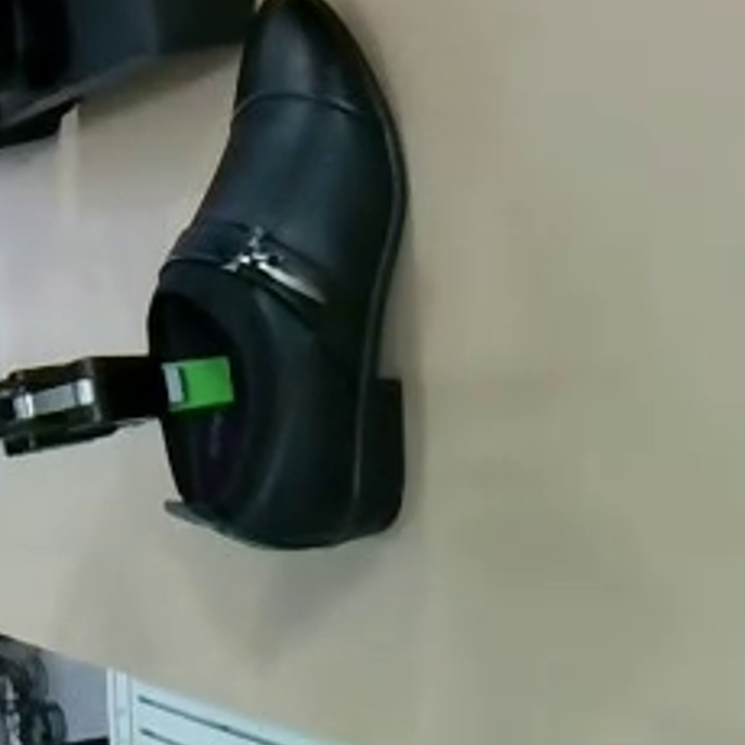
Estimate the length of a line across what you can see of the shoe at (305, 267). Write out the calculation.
Real span ~ 10.3 cm
Opposite edges: (163, 267), (393, 267)
Apparent span = 393 - 163 = 230 px
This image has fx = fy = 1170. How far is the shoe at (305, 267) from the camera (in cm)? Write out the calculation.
Distance from the camera = focal length * real span / apparent span = 1170 * 10.3 / 230 = 52.4 cm
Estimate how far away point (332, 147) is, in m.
0.51
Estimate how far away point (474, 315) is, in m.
0.50
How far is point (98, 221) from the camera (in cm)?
74.0
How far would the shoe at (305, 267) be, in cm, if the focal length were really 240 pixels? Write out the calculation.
Distance from the camera = focal length * real span / apparent span = 240 * 10.3 / 230 = 10.7 cm
